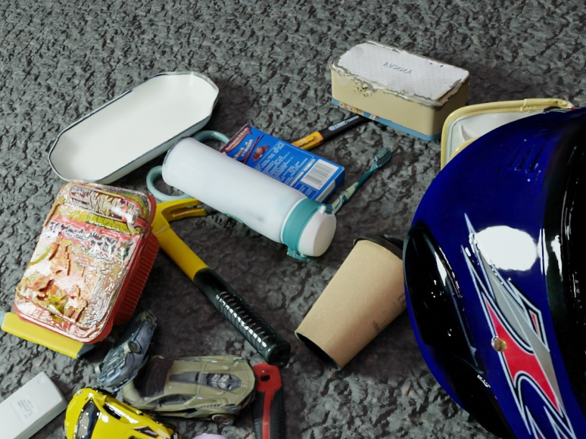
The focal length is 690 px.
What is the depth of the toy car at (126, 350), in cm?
77.2
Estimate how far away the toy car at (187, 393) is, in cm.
74.1
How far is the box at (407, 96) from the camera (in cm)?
89.5
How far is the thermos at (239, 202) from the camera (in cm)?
83.2
